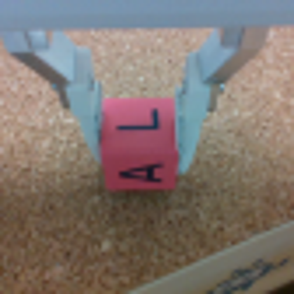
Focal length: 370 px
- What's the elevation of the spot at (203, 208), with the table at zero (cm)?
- 0.0 cm
